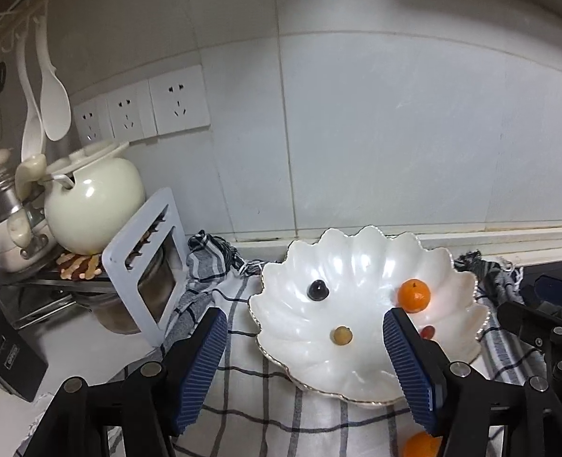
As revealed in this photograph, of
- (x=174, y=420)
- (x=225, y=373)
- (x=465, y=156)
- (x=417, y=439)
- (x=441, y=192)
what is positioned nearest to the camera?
(x=174, y=420)

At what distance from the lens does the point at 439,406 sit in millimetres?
61

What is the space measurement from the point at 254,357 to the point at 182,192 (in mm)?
278

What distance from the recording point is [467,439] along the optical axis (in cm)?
4.4

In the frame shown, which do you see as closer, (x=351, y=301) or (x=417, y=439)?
(x=417, y=439)

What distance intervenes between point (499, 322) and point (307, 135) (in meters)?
0.332

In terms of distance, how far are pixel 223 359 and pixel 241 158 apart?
0.915 ft

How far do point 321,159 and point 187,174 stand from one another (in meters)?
0.207

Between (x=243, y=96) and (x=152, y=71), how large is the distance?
5.80 inches

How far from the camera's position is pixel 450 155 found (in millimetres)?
375

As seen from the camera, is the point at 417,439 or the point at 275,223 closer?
the point at 417,439

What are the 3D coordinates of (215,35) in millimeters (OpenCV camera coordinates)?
(-93, -258, 321)

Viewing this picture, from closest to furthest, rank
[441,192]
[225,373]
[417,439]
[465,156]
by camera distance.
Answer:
[417,439]
[225,373]
[465,156]
[441,192]

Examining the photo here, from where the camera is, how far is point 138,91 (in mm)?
363

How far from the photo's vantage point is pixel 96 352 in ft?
1.172

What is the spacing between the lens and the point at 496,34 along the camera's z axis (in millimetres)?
260

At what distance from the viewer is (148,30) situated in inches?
12.44

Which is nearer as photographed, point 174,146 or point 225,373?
point 225,373

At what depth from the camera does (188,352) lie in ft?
0.297

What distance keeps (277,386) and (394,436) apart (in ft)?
0.468

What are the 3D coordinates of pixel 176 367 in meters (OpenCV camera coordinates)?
(-0.035, 0.044, 0.082)

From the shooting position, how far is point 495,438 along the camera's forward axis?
0.182 meters

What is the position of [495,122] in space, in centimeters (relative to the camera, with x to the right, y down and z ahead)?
(32.2, -16.7, 33.3)
